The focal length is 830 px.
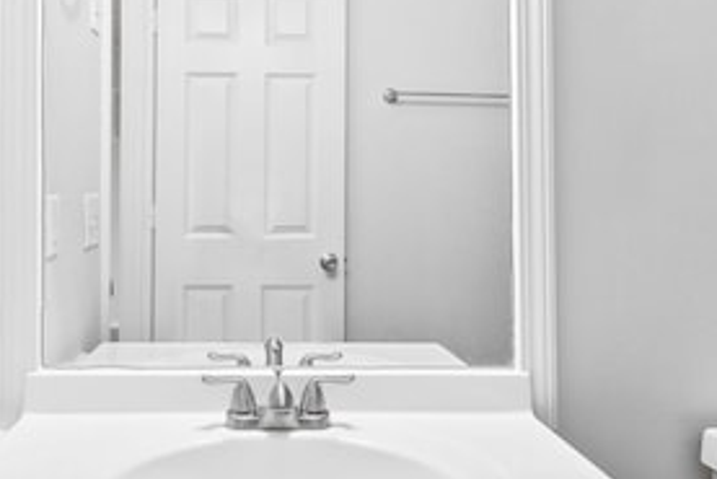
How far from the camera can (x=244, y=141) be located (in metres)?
1.15

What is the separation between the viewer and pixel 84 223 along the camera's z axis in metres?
1.16

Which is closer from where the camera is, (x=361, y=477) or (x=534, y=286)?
(x=361, y=477)

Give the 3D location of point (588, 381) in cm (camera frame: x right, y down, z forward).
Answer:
(31, 19, 121)

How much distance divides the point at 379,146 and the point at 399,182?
59 millimetres

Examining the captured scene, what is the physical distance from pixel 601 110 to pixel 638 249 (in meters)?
0.20

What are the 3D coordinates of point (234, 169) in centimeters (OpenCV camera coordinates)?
(-18, -10, 116)

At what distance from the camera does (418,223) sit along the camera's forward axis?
119cm

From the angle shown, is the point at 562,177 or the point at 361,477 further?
the point at 562,177

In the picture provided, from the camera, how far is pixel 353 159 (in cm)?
118

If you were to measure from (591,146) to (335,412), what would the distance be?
0.51 metres

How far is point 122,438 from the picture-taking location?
39.8 inches

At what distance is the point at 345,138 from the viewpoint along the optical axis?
1.17 meters

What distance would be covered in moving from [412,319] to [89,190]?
494 millimetres

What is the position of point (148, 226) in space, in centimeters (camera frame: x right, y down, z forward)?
(-30, -2, 116)

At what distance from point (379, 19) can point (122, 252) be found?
49 centimetres

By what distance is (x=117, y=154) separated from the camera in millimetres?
1156

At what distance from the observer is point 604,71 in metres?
1.18

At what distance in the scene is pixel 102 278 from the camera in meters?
1.17

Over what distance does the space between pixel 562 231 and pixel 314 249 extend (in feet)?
1.13
